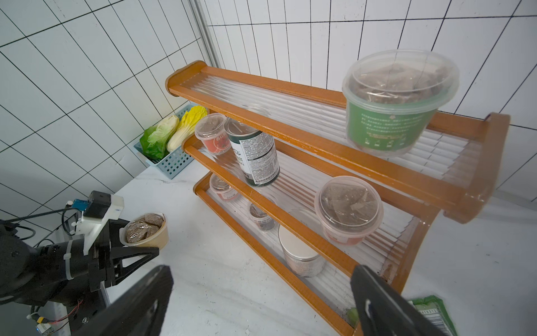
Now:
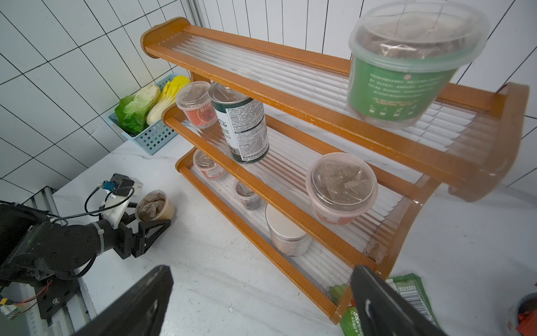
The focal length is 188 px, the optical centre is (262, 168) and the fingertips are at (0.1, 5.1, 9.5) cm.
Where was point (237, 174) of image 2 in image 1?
[250, 196]
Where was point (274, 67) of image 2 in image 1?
[282, 102]
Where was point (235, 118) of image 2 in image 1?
[248, 147]
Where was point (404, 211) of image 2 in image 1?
[412, 231]
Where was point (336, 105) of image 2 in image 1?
[339, 136]
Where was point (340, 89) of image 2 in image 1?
[342, 121]
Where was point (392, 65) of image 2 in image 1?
[377, 109]
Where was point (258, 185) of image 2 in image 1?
[270, 207]
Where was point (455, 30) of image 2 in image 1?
[432, 75]
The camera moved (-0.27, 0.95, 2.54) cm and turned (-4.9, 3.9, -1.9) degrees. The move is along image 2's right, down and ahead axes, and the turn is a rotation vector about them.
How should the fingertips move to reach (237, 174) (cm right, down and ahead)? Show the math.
Match in image 1: (250, 196)
Lens distortion: small
Without the rotation = (250, 196) rotated by (4.9, -3.9, 1.9) degrees = (237, 179)
Disparity in y = 179 − 174 = 5 px, too small to triangulate
Depth by eye ≈ 32.3 cm
Right of the camera = (x − centre x) × depth ÷ focal length = (237 − 262) × 32.3 ÷ 188 = -4.3 cm
Down from the camera = (y − centre y) × depth ÷ focal length = (174 − 168) × 32.3 ÷ 188 = 1.0 cm
From the fingertips = (right, down, depth) − fingertips = (-4.3, 1.0, 32.3) − (0.1, 5.1, 9.5) = (-4.4, -4.1, 22.8) cm
Between the fingers? no
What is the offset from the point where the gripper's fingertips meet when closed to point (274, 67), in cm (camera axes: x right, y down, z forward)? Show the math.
Match in image 1: (282, 102)
Lens distortion: small, but non-square pixels can throw off triangulation
Depth by eye ≈ 25.8 cm
Right of the camera ≈ 1.6 cm
Down from the camera ≈ -12.9 cm
From the fingertips = (right, down, depth) − fingertips = (1.6, -12.9, 25.8) − (0.1, 5.1, 9.5) = (1.5, -18.0, 16.3) cm
Between the fingers? no
